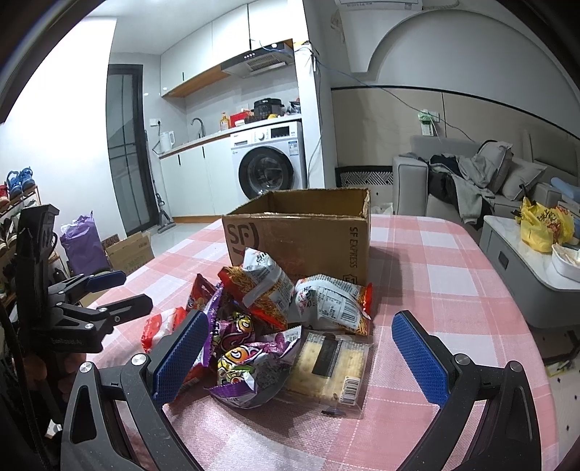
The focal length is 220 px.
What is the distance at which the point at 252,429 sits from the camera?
0.151 metres

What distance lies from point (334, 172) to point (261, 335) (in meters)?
2.632

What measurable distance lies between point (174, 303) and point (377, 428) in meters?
0.342

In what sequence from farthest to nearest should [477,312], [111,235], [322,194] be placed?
1. [111,235]
2. [322,194]
3. [477,312]

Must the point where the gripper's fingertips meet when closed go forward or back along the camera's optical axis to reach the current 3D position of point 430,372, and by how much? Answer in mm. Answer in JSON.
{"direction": "back", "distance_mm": 64}

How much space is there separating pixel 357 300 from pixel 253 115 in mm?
2671

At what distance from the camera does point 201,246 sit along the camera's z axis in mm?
541

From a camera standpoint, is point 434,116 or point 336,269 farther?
point 434,116

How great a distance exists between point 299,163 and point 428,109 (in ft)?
6.071

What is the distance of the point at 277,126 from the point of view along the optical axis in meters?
1.875

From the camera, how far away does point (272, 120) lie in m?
1.910

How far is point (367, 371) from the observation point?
0.636ft

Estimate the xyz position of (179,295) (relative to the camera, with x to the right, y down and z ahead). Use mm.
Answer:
(-215, 77, 350)

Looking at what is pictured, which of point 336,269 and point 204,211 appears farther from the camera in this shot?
point 204,211

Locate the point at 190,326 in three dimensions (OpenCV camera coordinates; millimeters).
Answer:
(-50, 34, 89)

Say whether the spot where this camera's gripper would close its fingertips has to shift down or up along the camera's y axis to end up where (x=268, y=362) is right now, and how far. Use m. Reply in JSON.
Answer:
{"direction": "down", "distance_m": 0.058}

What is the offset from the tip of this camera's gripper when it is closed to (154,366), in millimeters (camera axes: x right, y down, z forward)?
(-54, 5, -68)

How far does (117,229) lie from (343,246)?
209.7cm

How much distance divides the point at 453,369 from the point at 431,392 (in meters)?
0.013

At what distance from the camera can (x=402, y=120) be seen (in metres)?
2.199

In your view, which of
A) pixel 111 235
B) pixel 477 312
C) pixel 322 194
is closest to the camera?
pixel 477 312

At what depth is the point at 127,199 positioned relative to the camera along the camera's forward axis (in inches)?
91.31

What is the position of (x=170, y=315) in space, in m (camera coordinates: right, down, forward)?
(-0.169, 0.082, 0.247)

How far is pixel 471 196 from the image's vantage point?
3.781ft

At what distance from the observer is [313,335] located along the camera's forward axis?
0.756 feet

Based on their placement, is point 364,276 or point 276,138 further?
point 276,138

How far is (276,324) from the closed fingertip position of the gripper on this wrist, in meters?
0.100
